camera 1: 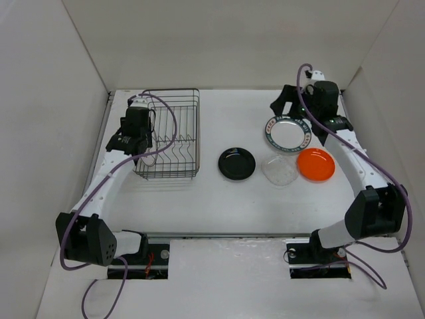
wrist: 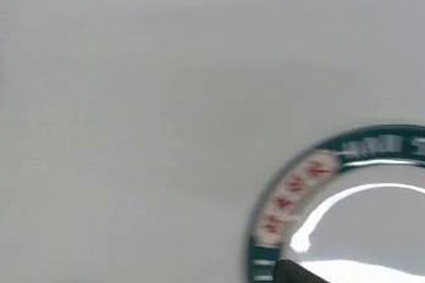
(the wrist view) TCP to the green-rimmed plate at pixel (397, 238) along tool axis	4.9 inches
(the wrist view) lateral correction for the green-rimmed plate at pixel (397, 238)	right
